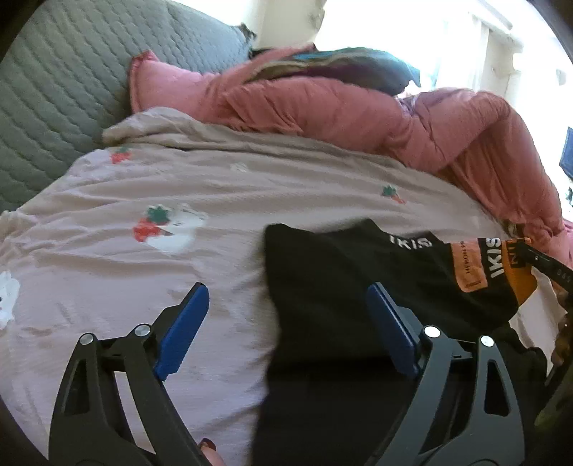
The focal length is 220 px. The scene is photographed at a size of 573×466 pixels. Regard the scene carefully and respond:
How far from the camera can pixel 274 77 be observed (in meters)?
0.474

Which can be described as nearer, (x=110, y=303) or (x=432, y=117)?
(x=110, y=303)

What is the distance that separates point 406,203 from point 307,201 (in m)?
0.225

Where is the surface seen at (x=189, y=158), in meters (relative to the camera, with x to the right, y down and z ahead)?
(-0.192, -0.140, 0.392)

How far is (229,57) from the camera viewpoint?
3.319 feet

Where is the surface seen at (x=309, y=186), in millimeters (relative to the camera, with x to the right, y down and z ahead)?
(40, -74, 378)

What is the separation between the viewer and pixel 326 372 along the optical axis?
0.468ft

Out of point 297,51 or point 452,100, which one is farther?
point 297,51

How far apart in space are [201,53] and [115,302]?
3.635 ft

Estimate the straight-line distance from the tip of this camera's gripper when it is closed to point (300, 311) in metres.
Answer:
0.068

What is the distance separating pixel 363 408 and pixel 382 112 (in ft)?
1.869

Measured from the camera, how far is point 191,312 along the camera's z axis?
0.294 feet

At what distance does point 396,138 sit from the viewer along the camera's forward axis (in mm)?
474

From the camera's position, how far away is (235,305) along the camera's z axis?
0.616 ft

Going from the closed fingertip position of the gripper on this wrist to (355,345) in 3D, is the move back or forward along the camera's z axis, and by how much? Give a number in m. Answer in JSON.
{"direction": "forward", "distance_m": 0.019}

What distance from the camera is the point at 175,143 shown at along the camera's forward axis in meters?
0.411

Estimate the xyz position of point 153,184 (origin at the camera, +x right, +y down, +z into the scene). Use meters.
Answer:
(-0.204, -0.068, 0.291)

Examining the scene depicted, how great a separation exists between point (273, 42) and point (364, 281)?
9.235 ft

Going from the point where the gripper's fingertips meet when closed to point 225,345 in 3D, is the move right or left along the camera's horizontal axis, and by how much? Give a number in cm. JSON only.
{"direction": "left", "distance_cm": 4.9}

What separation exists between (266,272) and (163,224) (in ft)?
0.478

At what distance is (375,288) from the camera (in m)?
0.102

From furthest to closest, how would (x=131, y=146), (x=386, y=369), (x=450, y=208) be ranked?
(x=450, y=208) > (x=131, y=146) > (x=386, y=369)

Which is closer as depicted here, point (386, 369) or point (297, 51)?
point (386, 369)

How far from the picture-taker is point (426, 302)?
0.213m

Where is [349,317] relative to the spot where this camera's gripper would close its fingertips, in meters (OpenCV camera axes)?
(0.055, 0.042, 0.043)

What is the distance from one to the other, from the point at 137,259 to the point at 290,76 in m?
0.543

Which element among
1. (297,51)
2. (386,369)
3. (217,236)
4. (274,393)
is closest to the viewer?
(274,393)
